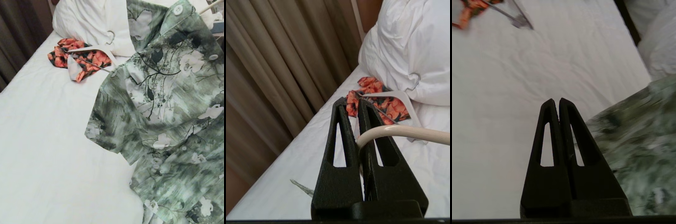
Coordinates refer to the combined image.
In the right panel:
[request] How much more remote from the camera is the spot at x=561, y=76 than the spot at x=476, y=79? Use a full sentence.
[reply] Depth-wise, the spot at x=561, y=76 exceeds the spot at x=476, y=79 by 0.124 metres.
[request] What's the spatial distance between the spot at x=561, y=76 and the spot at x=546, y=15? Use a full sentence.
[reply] A straight line from the spot at x=561, y=76 to the spot at x=546, y=15 would be 0.295 metres long.
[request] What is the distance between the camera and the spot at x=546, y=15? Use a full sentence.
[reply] The spot at x=546, y=15 appears at a camera distance of 0.774 metres.
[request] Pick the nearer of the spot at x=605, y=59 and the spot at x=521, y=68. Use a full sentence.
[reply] Comparing the spot at x=605, y=59 with the spot at x=521, y=68, the nearer to the camera is the spot at x=521, y=68.
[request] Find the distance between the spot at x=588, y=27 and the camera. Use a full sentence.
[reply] The camera's distance to the spot at x=588, y=27 comes out to 0.833 metres.
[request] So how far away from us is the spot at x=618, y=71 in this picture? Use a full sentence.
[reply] Looking through the camera, the spot at x=618, y=71 is about 0.755 metres away.
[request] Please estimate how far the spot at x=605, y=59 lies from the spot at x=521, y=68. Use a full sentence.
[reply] The distance separating the spot at x=605, y=59 and the spot at x=521, y=68 is roughly 0.326 metres.
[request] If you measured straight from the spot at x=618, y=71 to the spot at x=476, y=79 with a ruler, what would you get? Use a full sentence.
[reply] distance from the spot at x=618, y=71 to the spot at x=476, y=79 is roughly 0.492 metres
